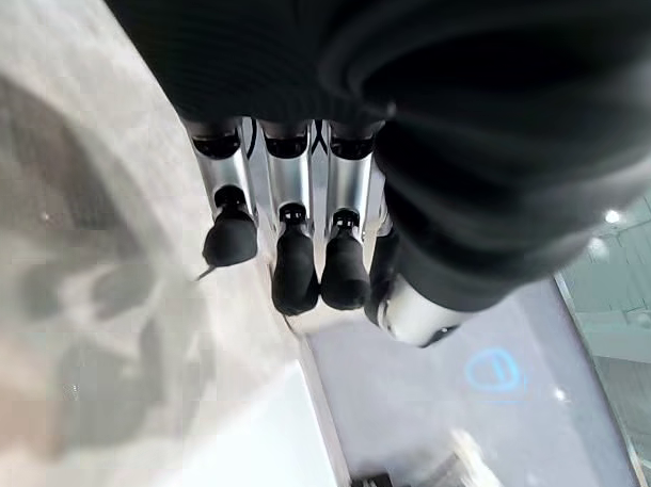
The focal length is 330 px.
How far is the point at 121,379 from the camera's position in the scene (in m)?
0.12

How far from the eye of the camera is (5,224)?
0.319 feet

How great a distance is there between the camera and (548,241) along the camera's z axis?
0.209ft

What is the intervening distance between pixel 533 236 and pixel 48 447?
0.13m

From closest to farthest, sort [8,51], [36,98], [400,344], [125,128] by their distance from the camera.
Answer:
[8,51] < [36,98] < [125,128] < [400,344]

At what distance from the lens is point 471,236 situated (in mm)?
68

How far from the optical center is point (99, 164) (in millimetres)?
138

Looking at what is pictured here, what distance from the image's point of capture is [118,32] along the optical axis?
0.14 metres

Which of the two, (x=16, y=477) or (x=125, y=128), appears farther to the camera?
(x=125, y=128)

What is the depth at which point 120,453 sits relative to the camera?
108mm

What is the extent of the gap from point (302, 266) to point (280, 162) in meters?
0.04

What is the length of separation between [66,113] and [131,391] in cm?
10.7

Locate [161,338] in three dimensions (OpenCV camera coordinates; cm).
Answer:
(-7.1, 4.2, 14.1)

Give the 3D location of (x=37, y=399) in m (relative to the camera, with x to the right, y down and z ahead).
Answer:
(-0.080, 0.044, 0.089)

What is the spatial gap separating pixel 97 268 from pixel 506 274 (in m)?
0.13

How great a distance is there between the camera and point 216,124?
0.11m

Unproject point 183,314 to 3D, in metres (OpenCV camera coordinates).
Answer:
(-0.070, 0.035, 0.160)

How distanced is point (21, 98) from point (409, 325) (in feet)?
0.49

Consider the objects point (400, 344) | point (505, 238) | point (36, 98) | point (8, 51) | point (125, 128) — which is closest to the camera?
point (505, 238)

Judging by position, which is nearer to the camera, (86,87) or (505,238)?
(505,238)

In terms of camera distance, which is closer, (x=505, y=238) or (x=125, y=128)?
(x=505, y=238)

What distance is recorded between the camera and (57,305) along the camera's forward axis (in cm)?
10.3

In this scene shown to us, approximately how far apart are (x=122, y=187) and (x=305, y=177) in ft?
0.26
